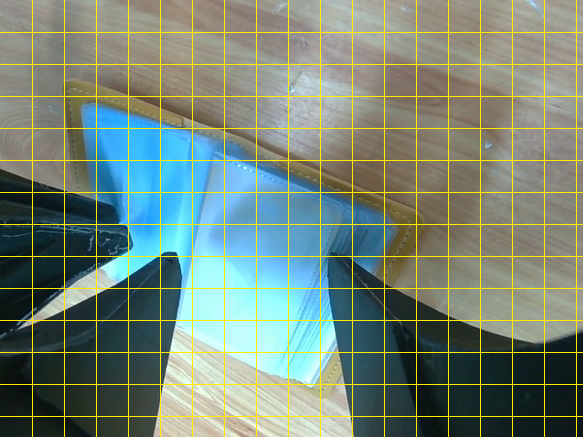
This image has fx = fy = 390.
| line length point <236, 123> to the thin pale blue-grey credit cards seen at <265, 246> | 51 millimetres |
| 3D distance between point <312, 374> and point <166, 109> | 137 millimetres |
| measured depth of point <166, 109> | 163 millimetres |
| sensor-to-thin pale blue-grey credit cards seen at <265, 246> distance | 157 millimetres |
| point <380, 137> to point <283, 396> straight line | 141 millimetres |
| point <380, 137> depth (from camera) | 140 millimetres |
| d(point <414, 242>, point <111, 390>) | 113 millimetres |
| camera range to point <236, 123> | 155 millimetres |
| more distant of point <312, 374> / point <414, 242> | Point <312, 374> |
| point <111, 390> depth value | 75 millimetres |
